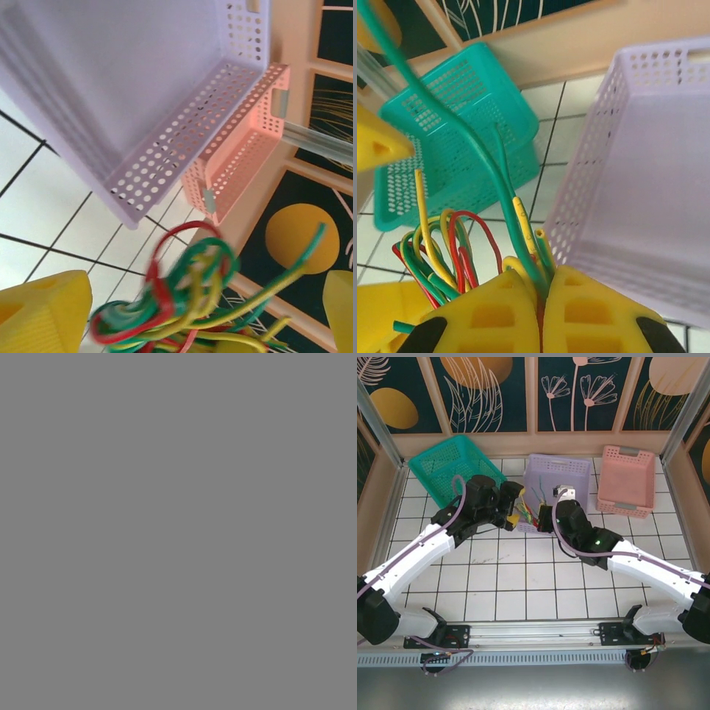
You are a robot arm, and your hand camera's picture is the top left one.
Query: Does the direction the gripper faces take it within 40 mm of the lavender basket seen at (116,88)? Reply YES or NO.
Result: NO
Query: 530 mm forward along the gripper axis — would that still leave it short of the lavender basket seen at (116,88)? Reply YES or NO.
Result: NO
